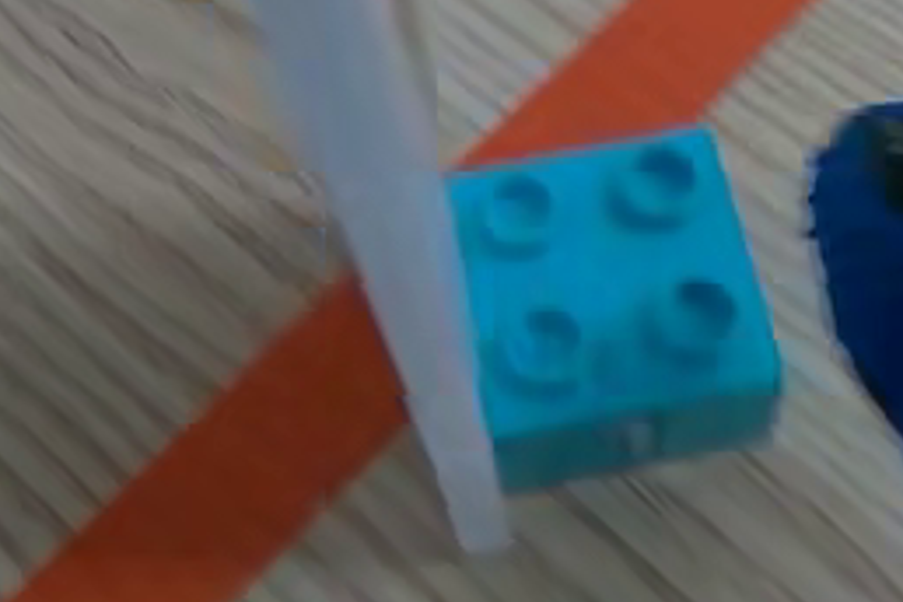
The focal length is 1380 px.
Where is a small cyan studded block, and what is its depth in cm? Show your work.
Location: (614, 292)
Opposite edges: (584, 147), (647, 459)
Apparent span = sqrt((647 - 584)**2 + (459 - 147)**2) = 318 px
True span ~ 3.4 cm
Depth = focal length * true span / apparent span = 1380 * 3.4 / 318 = 14.8 cm
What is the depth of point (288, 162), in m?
0.18
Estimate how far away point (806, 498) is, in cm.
15.3
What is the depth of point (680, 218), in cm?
14.4
